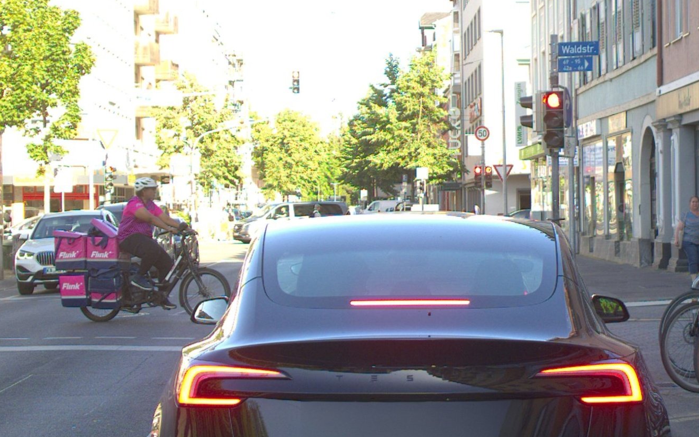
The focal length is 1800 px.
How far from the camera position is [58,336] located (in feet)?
69.3

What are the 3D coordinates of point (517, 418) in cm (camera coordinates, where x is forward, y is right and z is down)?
(570, 53, 63)

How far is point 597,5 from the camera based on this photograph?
5344 cm

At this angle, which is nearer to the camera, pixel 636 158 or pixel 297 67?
pixel 636 158

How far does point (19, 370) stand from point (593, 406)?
11.8 m

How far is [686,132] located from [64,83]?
21629 millimetres

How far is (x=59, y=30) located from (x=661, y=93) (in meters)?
15.0

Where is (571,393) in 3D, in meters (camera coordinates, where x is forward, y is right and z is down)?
(5.75, 0.71, 0.56)

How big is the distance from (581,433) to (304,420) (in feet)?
2.90

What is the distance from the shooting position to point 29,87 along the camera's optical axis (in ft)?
149

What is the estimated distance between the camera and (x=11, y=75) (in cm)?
4406

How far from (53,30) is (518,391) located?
40277 millimetres

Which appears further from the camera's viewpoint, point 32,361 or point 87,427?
point 32,361

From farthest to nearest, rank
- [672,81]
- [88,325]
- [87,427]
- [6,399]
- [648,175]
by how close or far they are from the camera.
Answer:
[648,175], [672,81], [88,325], [6,399], [87,427]

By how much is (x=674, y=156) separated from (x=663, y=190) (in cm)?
386

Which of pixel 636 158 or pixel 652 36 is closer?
pixel 652 36

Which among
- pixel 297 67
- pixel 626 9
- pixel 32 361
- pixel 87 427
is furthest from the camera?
pixel 297 67

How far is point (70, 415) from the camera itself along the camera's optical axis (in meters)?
13.0

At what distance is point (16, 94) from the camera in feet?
176

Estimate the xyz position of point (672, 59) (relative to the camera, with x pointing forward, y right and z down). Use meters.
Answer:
(40.32, 7.26, -3.55)

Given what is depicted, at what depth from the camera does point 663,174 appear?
140 ft

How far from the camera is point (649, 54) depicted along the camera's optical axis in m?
43.1

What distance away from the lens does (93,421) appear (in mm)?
12831
